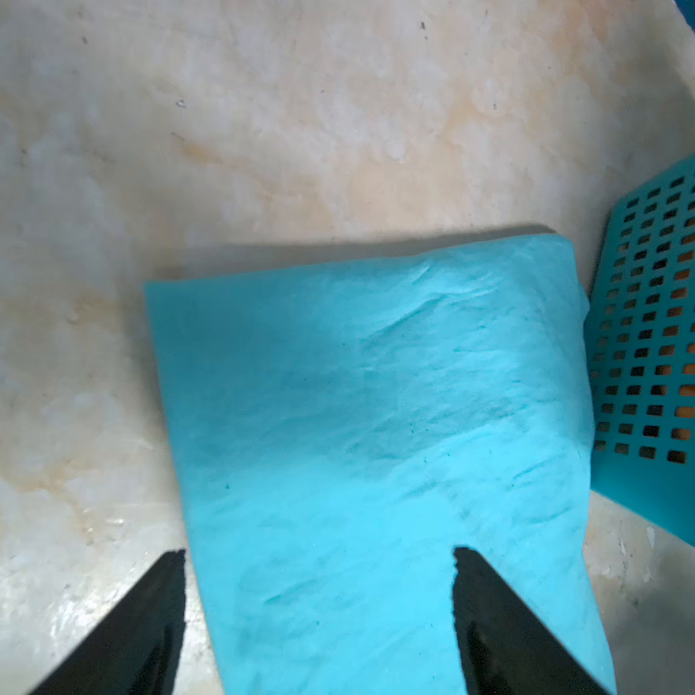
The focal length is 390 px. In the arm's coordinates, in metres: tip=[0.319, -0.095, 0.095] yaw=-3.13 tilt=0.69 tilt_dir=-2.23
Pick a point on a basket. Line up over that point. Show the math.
Basket: at (694, 285)
Going straight down, the gripper lands at: (256, 491)
Offset right in the picture ≈ 0.221 m
Offset up in the picture ≈ 0.085 m
Picture right, in the arm's axes = (cos(yaw), sin(yaw)) = (cos(-3.13), sin(-3.13)) = (-1.000, -0.012)
Picture up, in the arm's axes = (-sin(yaw), cos(yaw)) = (0.012, -1.000)
Move = offset right × picture right + offset up × picture up = 0.221 × (-1.000, -0.012) + 0.085 × (0.012, -1.000) = (-0.220, -0.088) m
New position = tip + move = (0.319, -0.095) + (-0.220, -0.088) = (0.099, -0.183) m
Distance to move = √((-0.220)² + (-0.088)²) = 0.237 m
Lined up already (within 0.02 m)? 0.237 ≥ 0.02, so no
